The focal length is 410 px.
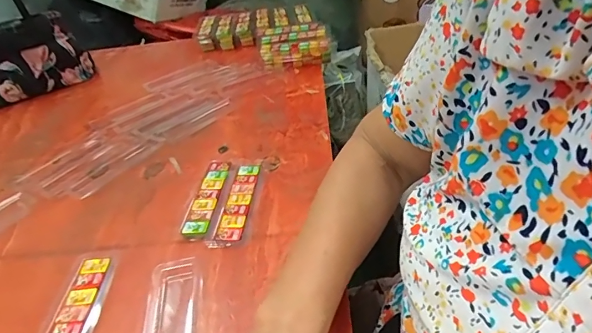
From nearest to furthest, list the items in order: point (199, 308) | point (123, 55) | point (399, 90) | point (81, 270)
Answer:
point (399, 90) → point (199, 308) → point (81, 270) → point (123, 55)

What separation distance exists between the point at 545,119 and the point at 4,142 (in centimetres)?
70.9

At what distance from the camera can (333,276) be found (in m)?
0.296

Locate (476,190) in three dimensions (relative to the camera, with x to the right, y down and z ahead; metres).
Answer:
(0.098, 0.013, 0.222)

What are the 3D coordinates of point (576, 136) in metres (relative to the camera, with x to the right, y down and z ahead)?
(0.122, -0.013, 0.179)

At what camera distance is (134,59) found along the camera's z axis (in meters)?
0.853

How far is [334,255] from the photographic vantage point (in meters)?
0.303

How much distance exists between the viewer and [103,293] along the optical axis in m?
0.371

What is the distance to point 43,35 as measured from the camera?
2.283ft

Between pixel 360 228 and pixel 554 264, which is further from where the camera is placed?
pixel 360 228

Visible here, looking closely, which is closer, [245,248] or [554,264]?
[554,264]

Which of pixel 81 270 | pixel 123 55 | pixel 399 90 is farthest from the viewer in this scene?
pixel 123 55

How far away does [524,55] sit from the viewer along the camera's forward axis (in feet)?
0.625

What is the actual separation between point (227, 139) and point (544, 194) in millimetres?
429

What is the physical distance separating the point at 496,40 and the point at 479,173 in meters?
0.069

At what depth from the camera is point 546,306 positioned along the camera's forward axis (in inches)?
7.39

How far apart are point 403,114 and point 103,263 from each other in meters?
0.311

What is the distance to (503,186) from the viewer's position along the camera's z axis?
0.213m

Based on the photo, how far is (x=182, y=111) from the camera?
62.9 cm

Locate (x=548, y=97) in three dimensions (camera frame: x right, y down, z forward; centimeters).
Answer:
(11.9, -3.2, 19.3)

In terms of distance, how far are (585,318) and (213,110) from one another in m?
0.535

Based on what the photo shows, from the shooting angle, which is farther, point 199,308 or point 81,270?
point 81,270

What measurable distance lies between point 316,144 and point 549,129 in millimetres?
351
